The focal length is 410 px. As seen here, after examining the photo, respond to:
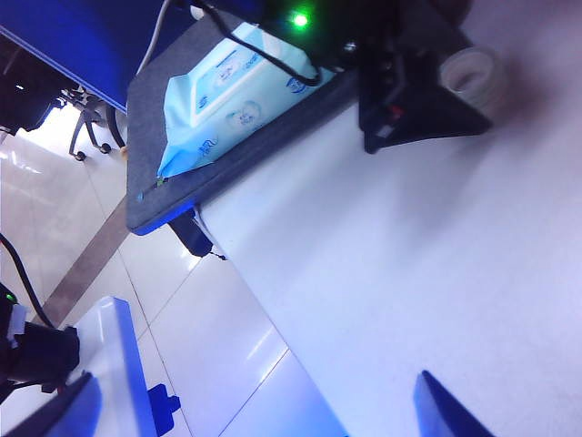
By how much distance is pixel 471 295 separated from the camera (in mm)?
244

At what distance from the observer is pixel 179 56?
0.55 meters

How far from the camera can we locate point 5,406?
1.801ft

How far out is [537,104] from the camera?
26.7 cm

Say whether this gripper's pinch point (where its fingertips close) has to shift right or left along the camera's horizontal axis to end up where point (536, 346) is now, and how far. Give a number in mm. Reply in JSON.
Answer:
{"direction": "right", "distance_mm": 133}

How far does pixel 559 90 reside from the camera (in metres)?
0.26

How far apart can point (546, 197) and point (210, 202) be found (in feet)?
1.03

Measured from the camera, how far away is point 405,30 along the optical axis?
0.801ft

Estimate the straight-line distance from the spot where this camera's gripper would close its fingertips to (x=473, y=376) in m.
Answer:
0.17

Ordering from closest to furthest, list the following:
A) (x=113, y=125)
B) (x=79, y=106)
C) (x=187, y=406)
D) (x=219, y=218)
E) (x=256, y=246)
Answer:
(x=256, y=246), (x=219, y=218), (x=113, y=125), (x=187, y=406), (x=79, y=106)

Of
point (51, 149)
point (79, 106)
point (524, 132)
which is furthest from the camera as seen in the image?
point (51, 149)

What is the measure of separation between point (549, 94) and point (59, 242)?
282.2cm

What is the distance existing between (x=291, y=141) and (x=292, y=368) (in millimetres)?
923

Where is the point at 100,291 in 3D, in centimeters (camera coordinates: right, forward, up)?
(-94.8, 201.3, -36.1)

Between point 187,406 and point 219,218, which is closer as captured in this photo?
point 219,218

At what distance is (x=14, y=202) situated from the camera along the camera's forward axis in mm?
3393

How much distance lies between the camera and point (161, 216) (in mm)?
444

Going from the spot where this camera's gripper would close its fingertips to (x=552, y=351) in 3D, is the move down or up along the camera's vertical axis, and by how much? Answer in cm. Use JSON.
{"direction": "down", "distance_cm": 3.1}

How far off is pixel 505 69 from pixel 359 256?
0.544 feet

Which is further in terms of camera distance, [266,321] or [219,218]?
[266,321]

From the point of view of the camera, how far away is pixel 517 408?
208 mm

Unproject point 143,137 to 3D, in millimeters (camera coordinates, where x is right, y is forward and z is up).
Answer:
(-193, 524, 100)

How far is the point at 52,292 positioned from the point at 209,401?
1511mm

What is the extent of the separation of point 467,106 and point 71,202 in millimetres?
2920

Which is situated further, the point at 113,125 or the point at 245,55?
the point at 113,125

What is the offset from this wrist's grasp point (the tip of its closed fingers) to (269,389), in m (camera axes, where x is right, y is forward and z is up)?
(-0.068, 1.104, -0.460)

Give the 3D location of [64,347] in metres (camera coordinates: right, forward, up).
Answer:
(-0.256, 0.459, -0.144)
